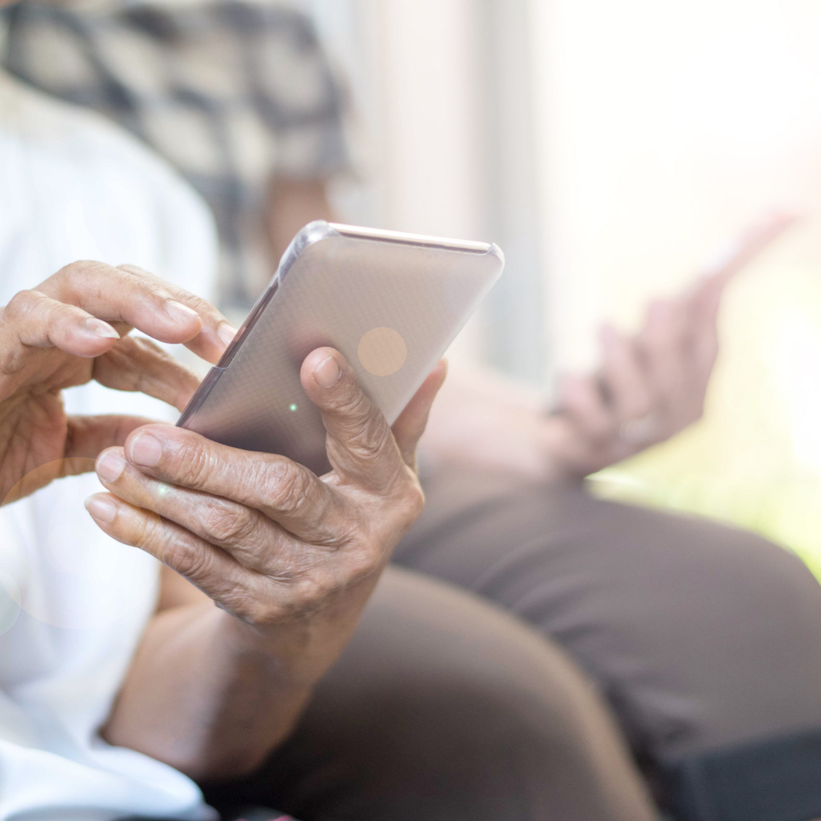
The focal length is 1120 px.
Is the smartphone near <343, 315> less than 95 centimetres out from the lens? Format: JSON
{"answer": true}
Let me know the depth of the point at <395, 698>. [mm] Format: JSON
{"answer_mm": 610}
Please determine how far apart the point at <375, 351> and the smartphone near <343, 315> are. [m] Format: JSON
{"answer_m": 0.026}
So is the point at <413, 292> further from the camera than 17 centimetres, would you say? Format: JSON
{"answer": true}
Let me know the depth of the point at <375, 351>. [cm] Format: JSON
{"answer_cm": 42.9}
